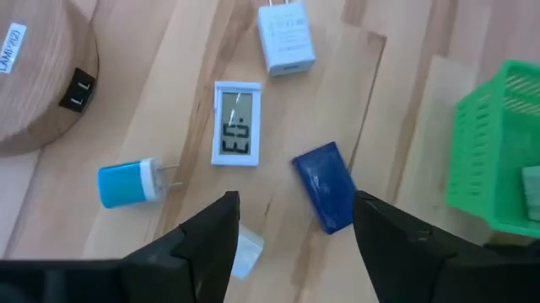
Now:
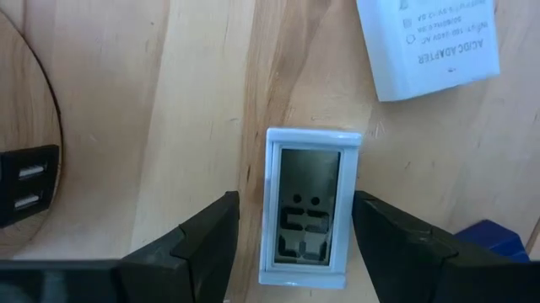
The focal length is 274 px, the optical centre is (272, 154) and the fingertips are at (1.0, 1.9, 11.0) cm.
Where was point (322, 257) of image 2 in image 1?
[246, 151]
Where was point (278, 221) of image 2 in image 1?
[221, 131]
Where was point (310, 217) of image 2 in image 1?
[239, 129]
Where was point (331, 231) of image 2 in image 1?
[249, 136]
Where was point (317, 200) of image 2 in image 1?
[242, 120]
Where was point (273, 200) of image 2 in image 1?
[218, 120]
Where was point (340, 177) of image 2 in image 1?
[253, 106]
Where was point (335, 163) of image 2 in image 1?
[250, 100]
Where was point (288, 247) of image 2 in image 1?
[227, 146]
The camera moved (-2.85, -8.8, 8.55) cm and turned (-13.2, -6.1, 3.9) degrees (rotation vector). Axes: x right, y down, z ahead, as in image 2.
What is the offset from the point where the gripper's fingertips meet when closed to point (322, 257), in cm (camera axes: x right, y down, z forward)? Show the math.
Same point in image 1: (246, 151)
Lens distortion: small
Corrected for the turn = (246, 151) rotated by (13.2, 6.1, -3.9) degrees = (273, 88)
Parallax in y = 88 - 257 = -169 px
Pixels from centre = 88 - 154 = -66 px
Depth = (focal length * move down - pixels from centre * move ahead) / parallax = (274 * (-8.8) - (-66) * 8.55) / (-169) = (-2411.2 - (-564.3)) / (-169) = -1846.9 / (-169) = 10.9 cm
Right of the camera = (x - centre x) * depth / focal length = (322 - 272) * 10.9 / 274 = 2.0 cm
Down from the camera = (y - centre y) * depth / focal length = (257 - 154) * 10.9 / 274 = 4.1 cm
Offset = (right, down, depth) - fingertips = (2.0, 4.1, 10.9) - (1.0, 1.9, 11.0) = (1.0, 2.2, -0.1) cm
Is that point where the fingertips would close? no
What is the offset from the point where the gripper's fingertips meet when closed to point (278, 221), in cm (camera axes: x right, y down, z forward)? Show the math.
Same point in image 1: (221, 131)
Lens distortion: small
Corrected for the turn = (221, 131) rotated by (13.2, 6.1, -3.9) degrees = (245, 69)
Parallax in y = 69 - 221 = -152 px
Pixels from centre = 69 - 154 = -85 px
Depth = (focal length * move down - pixels from centre * move ahead) / parallax = (274 * (-8.8) - (-85) * 8.55) / (-152) = (-2411.2 - (-726.75)) / (-152) = -1684.45 / (-152) = 11.1 cm
Right of the camera = (x - centre x) * depth / focal length = (278 - 272) * 11.1 / 274 = 0.2 cm
Down from the camera = (y - centre y) * depth / focal length = (221 - 154) * 11.1 / 274 = 2.7 cm
Offset = (right, down, depth) - fingertips = (0.2, 2.7, 11.1) - (1.0, 1.9, 11.0) = (-0.8, 0.8, 0.1) cm
Is that point where the fingertips would close? yes
